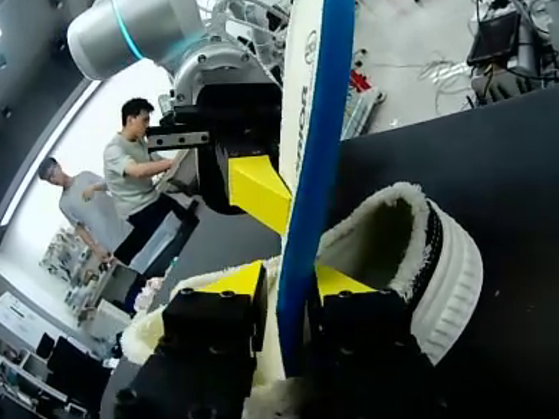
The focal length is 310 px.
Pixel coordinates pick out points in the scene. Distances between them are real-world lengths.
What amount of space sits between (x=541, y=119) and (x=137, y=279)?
4511 mm

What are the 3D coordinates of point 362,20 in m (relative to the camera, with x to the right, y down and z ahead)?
(1.120, -2.480, 3.367)

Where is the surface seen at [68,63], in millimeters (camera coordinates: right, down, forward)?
(-3090, -1920, 3216)

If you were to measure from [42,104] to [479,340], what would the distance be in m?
4.81

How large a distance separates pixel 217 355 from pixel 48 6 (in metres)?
3.97

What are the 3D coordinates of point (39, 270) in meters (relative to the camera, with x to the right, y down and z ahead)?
(-3.617, 1.127, 3.512)

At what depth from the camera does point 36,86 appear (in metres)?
2.99

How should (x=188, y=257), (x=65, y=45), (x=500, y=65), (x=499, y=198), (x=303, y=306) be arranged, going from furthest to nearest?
(x=65, y=45)
(x=500, y=65)
(x=188, y=257)
(x=499, y=198)
(x=303, y=306)

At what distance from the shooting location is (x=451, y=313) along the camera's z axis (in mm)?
98

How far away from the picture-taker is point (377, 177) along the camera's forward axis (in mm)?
239

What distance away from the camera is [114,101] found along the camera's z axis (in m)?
3.82

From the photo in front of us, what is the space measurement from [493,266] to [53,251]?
16.487 ft

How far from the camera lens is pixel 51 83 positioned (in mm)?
3135

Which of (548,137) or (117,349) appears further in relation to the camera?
(117,349)

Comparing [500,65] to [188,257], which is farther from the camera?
[500,65]

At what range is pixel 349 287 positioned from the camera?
9.6cm

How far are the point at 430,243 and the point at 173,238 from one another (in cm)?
148.6

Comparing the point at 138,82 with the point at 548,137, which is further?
the point at 138,82

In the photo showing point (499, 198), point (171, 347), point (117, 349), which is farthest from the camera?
point (117, 349)

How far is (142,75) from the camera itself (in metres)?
3.93

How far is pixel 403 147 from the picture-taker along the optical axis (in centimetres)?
23.0

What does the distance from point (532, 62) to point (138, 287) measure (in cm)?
452.5

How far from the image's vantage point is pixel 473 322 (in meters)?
0.12
